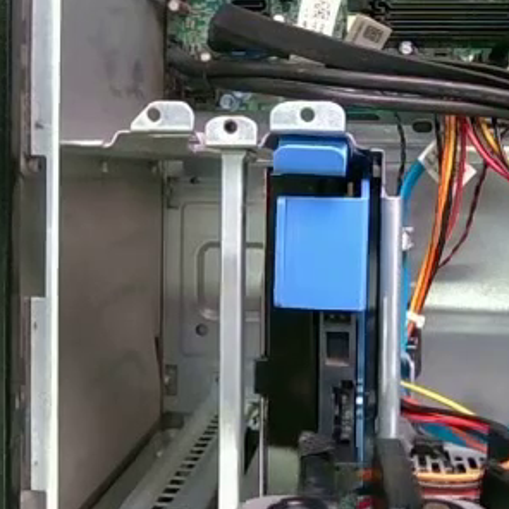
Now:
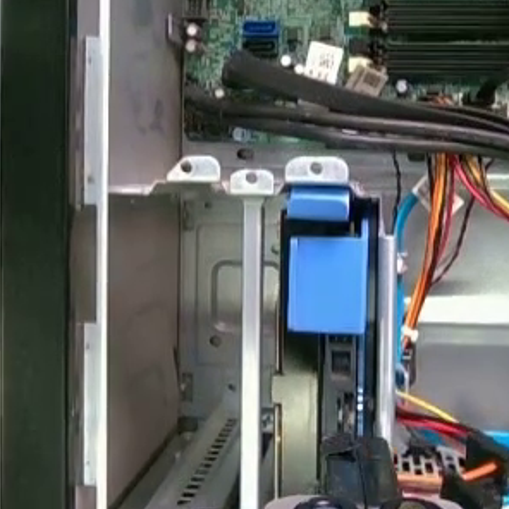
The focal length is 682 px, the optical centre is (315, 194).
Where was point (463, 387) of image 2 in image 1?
[472, 381]
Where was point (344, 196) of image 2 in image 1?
[341, 148]
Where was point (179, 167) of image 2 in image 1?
[145, 115]
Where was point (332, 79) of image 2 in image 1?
[328, 32]
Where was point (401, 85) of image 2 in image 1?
[405, 47]
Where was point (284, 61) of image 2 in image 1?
[276, 18]
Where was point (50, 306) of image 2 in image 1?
out of view
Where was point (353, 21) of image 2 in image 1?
out of view
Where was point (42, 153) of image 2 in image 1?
out of view
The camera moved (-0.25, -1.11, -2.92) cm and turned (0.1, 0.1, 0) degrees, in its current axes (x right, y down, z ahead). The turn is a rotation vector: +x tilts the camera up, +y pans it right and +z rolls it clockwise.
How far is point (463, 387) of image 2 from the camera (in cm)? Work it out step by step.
Match in image 1: (472, 381)
Lens distortion: small
Corrected for the turn = (472, 381) rotated by (-0.1, -0.1, 0) degrees = (471, 382)
Parallax in x = 471 - 463 = 8 px, too small to triangulate
Estimated depth ≈ 34.1 cm
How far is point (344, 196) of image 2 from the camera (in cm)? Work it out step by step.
Match in image 1: (341, 148)
Lens distortion: small
Corrected for the turn = (341, 148) rotated by (-0.1, -0.1, 0) degrees = (340, 149)
Parallax in y = 149 - 196 = -47 px
Pixels from centre = 149 - 194 = -45 px
Depth = (focal length × move down - pixels from centre × move ahead) / parallax = (682 × (-1.11) - (-45) × (-2.92)) / (-47) = (-757.02 - 131.4) / (-47) = -888.42 / (-47) = 18.9 cm
